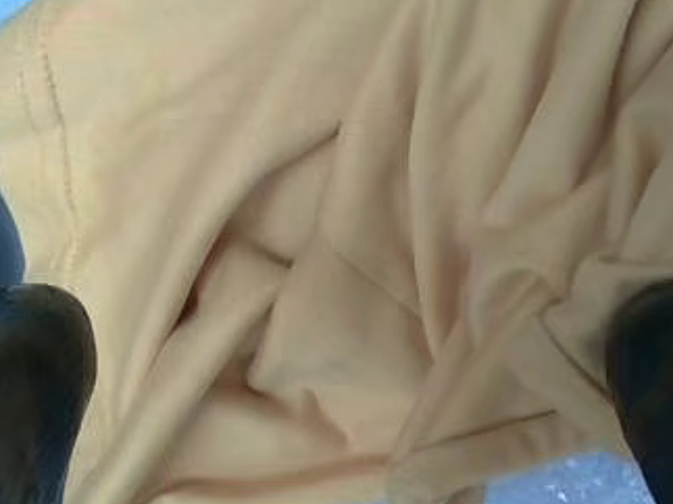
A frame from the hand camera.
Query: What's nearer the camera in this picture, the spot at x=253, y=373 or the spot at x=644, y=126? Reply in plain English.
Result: Comparing the spot at x=253, y=373 and the spot at x=644, y=126, the smaller distance from the camera belongs to the spot at x=644, y=126.
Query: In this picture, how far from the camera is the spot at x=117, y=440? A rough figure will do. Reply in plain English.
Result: Relative to the camera, the spot at x=117, y=440 sits at a depth of 0.18 m.
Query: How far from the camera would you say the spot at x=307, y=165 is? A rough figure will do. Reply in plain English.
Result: Relative to the camera, the spot at x=307, y=165 sits at a depth of 0.16 m.
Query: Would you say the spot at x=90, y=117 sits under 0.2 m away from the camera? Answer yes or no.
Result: yes
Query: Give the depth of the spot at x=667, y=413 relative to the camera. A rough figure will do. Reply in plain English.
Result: The depth of the spot at x=667, y=413 is 0.09 m.
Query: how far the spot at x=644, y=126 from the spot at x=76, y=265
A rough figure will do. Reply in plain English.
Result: A straight line from the spot at x=644, y=126 to the spot at x=76, y=265 would be 0.12 m long.
